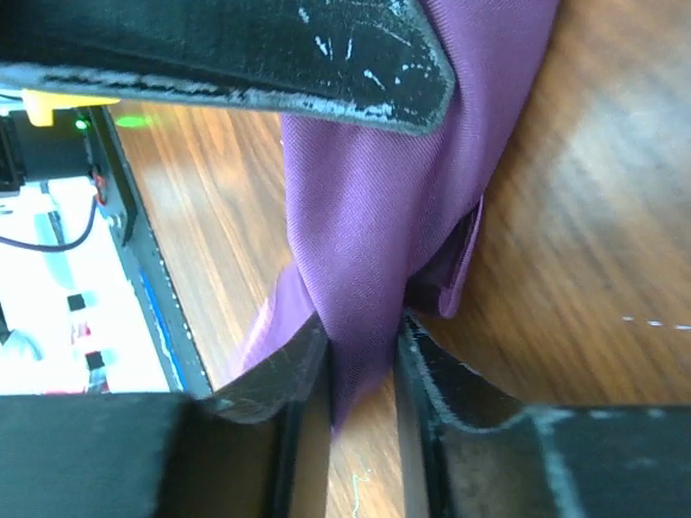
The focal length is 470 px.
In the real scene, pixel 50,17 and pixel 682,389 are separated by 12.3 centimeters, point to point.
In the real scene, pixel 572,206 and pixel 509,200 are separated by 1.6 centimeters, point to point.
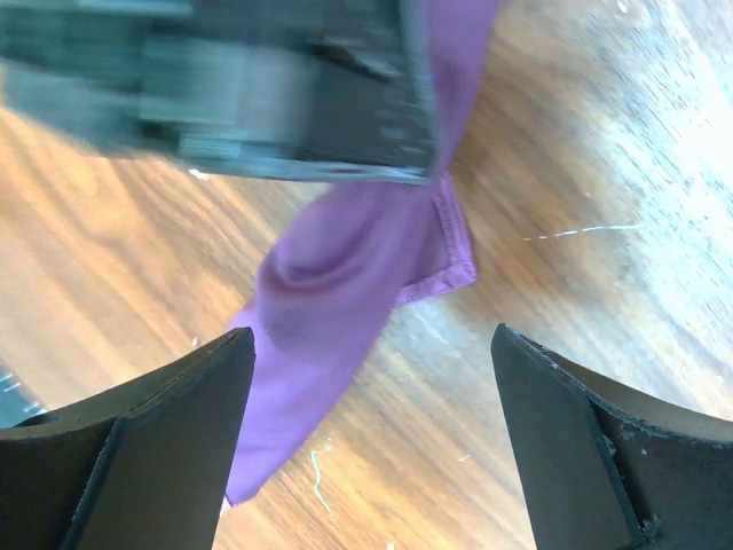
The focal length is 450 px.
In the real scene, pixel 412,151 and pixel 558,382 are separated by 6.3 centimeters, point to point.
In the real scene, pixel 115,186 and pixel 614,314 are separated by 22.4 centimeters, point to point.
